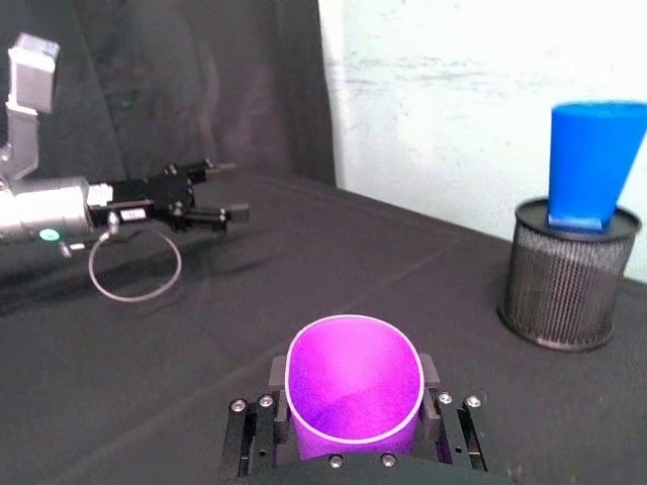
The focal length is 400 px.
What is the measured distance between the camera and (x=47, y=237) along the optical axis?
1.204ft

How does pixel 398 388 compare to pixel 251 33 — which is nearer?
pixel 398 388

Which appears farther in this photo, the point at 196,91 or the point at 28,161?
the point at 196,91

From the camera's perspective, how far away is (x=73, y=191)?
1.193 ft

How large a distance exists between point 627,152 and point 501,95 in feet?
1.58

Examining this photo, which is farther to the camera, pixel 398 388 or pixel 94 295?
pixel 94 295

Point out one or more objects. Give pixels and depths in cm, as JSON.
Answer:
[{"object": "cup", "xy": [354, 389], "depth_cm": 17.2}]

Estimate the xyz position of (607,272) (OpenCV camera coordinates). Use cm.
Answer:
(20.0, 2.1, 27.8)

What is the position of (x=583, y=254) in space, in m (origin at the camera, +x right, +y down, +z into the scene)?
(0.181, 0.008, 0.274)

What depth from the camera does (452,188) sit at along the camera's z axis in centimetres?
84.8

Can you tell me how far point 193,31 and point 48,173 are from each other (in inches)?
14.95

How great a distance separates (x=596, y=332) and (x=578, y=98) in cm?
44.7

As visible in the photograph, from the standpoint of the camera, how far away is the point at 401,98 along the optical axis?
0.88m

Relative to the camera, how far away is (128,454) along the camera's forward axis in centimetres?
26.0

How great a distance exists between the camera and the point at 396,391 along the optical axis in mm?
162

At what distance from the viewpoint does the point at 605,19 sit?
1.778ft

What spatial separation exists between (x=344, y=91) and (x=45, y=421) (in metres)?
0.94

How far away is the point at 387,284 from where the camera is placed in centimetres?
41.8
